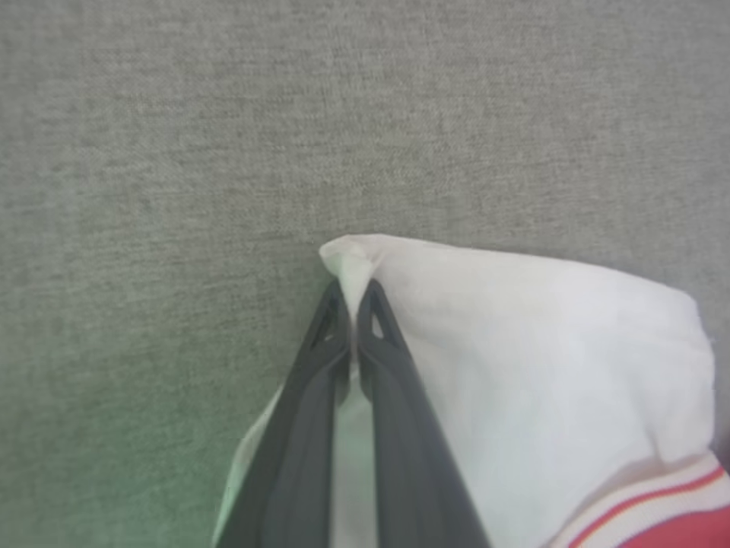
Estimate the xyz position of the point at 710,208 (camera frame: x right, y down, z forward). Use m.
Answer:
(0.126, -0.024, 0.129)

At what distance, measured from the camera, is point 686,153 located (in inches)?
4.96

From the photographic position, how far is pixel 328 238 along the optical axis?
102 millimetres

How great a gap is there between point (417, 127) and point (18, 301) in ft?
0.361

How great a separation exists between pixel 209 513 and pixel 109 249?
0.238 feet

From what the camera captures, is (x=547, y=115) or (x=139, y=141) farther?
(x=547, y=115)

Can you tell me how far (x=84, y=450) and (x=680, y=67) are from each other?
219mm

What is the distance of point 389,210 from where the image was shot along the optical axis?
105 millimetres

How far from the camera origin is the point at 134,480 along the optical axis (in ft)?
0.311

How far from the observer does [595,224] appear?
119 mm

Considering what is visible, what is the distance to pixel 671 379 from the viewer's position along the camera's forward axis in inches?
5.13

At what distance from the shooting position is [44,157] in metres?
0.087

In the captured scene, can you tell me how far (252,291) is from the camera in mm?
98

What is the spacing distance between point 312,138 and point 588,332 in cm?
10.3

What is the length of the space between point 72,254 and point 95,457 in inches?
1.97

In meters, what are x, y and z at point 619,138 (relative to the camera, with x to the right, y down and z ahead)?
(0.085, -0.045, 0.120)

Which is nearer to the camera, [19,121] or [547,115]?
[19,121]

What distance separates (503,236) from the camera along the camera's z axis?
11.2cm

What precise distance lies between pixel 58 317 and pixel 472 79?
12.7cm

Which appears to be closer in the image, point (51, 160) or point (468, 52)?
point (51, 160)

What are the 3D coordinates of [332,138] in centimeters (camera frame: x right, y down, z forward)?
(-0.9, -3.7, 10.1)
